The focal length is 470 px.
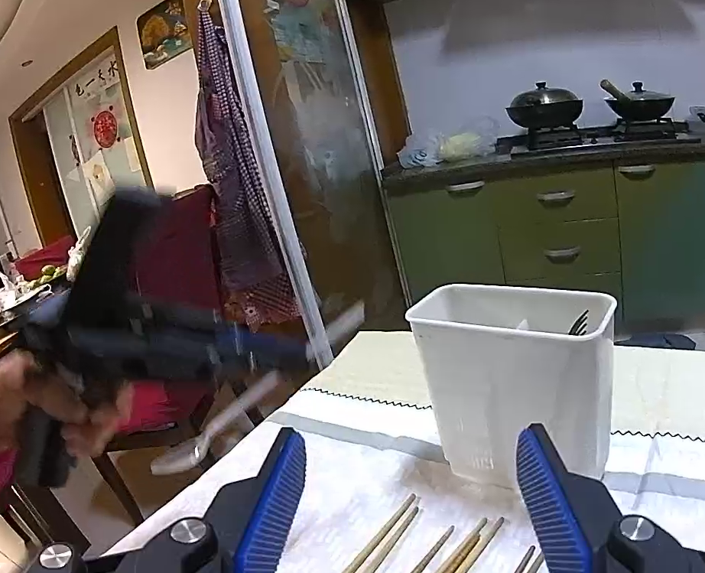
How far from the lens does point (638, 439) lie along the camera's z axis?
13.58 inches

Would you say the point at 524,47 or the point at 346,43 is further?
the point at 524,47

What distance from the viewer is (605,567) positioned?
63 mm

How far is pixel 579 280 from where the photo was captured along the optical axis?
66.81 inches

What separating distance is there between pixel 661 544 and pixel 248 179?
138.3cm

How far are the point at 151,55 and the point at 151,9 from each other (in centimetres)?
32.0

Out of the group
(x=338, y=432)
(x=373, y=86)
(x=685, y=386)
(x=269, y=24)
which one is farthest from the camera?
(x=373, y=86)

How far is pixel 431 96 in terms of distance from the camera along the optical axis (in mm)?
2143

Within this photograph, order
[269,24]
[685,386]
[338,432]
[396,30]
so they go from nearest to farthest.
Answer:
[685,386], [338,432], [269,24], [396,30]

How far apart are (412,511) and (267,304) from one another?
1201 mm

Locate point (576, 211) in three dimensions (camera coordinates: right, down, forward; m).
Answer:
(0.820, -0.292, 1.594)

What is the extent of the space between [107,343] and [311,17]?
1575mm

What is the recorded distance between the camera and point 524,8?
1.814m

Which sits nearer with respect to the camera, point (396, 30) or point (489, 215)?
point (489, 215)

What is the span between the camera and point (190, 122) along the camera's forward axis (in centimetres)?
270.6

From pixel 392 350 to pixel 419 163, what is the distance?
146.0 centimetres

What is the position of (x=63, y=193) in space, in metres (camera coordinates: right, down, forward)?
(-2.559, -0.852, 3.541)

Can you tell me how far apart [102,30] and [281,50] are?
2.382m

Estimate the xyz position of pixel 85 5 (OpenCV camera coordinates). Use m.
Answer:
(-1.950, -2.015, 2.513)

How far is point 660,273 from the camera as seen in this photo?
1556 mm

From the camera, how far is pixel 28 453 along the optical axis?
248mm

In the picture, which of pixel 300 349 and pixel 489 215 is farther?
pixel 489 215

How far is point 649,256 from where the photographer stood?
60.92 inches
